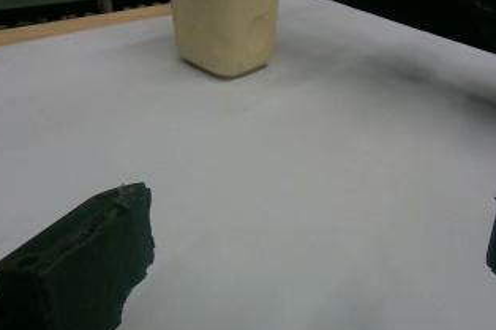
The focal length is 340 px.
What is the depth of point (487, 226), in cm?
23.5
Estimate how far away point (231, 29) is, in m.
0.302
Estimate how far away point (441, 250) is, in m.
0.213
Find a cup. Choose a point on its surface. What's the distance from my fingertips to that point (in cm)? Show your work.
Where the fingertips would meet: pixel (316, 207), depth ≈ 11.4 cm
Cup: pixel (225, 30), depth ≈ 30.3 cm
Forward = object depth - fingertip depth = 30.3 - 11.4 = 18.9 cm
Right of the fingertips ≈ -6.5 cm
Down from the fingertips ≈ -14.4 cm
Total distance = √(forward² + right² + down²) = √(18.9² + (-6.5)² + (-14.4)²) = 24.6 cm
